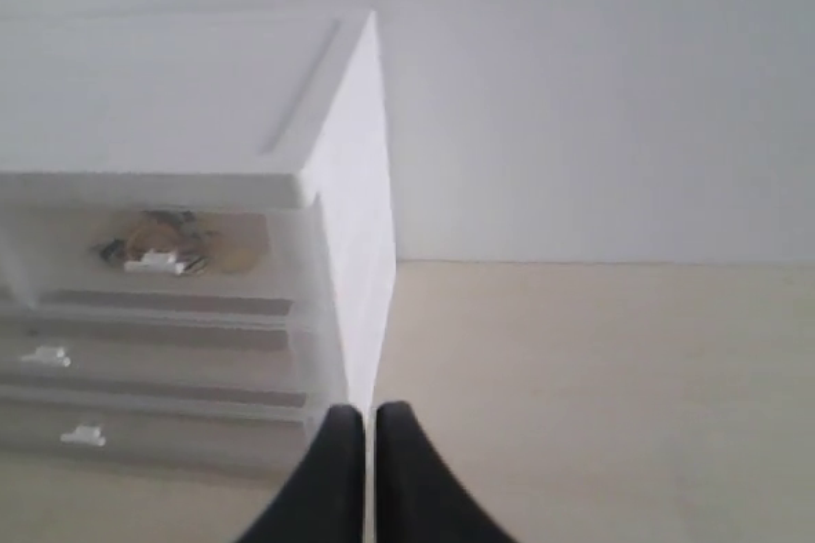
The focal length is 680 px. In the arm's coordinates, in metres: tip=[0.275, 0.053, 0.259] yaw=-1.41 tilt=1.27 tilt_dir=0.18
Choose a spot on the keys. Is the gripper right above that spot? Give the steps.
Keys: pixel (193, 263)
Going straight down, the gripper lands: below the image
Offset right in the image ≈ -0.104 m
Offset up in the image ≈ 0.227 m
Image right, in the arm's axes = (cos(yaw), sin(yaw)) = (cos(-1.41), sin(-1.41)) = (0.160, -0.987)
Image up, in the arm's axes = (-sin(yaw), cos(yaw)) = (0.987, 0.160)
Move = offset right × image right + offset up × image up = -0.104 × (0.160, -0.987) + 0.227 × (0.987, 0.160) = (0.207, 0.139) m
New position = tip + move = (0.275, 0.053) + (0.207, 0.139) = (0.482, 0.192) m
Length of the move = √(0.207² + 0.139²) = 0.249 m
Lined up (within 0.02 m)? 0.249 ≥ 0.02, so no
